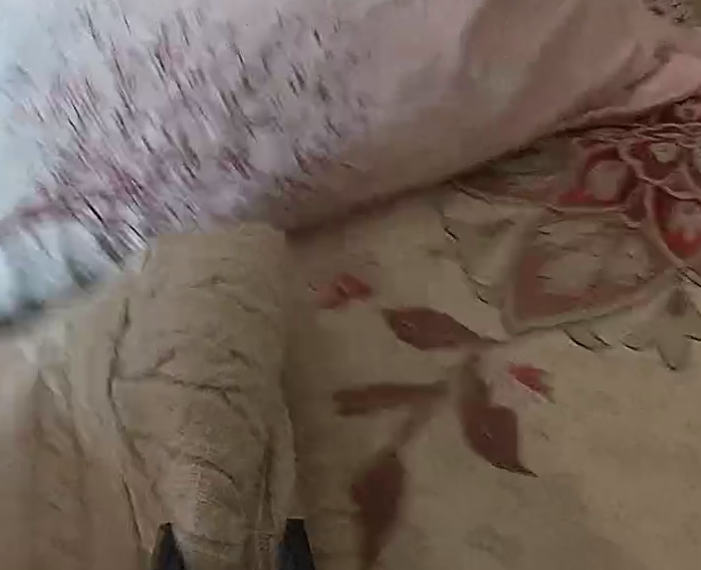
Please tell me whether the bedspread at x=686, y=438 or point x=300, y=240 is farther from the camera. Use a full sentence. From the camera's viewpoint, the farther of the bedspread at x=686, y=438 and point x=300, y=240 is point x=300, y=240.
